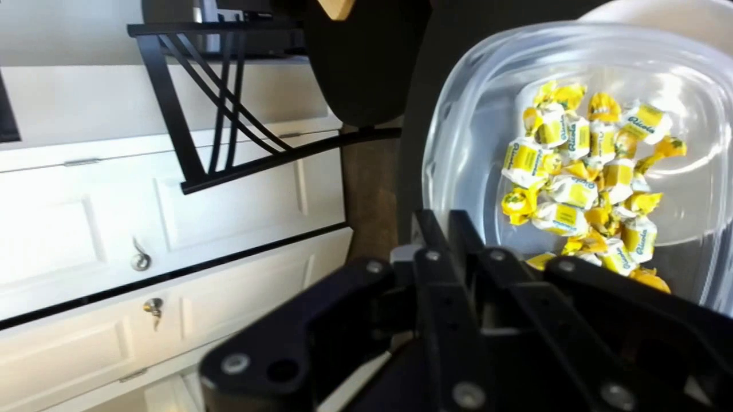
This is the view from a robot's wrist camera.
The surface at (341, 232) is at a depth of 2.0 m.
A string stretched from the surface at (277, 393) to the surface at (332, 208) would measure 1.9 m.
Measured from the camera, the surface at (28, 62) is 1.3 m away.
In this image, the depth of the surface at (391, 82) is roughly 1.0 m.
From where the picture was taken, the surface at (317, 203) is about 1.9 m away.
